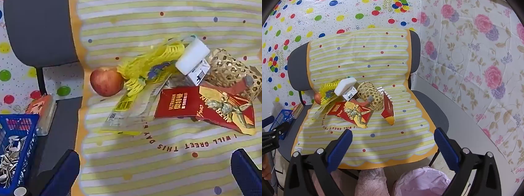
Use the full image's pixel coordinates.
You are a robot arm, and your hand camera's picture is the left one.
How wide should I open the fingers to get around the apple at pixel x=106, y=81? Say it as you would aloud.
Seven centimetres
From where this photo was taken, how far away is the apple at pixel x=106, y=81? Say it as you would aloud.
Forty-two centimetres
